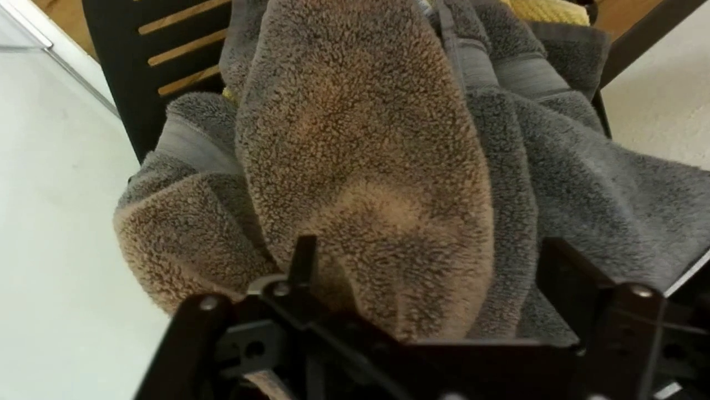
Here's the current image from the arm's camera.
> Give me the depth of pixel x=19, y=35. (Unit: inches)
Approximately 29.6 inches
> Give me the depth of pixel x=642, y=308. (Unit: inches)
Approximately 4.2 inches
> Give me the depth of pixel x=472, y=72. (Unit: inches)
Approximately 9.9 inches
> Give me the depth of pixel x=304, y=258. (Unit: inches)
Approximately 5.3 inches
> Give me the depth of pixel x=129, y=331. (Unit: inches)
Approximately 39.9 inches
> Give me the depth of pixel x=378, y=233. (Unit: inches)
Approximately 8.0 inches
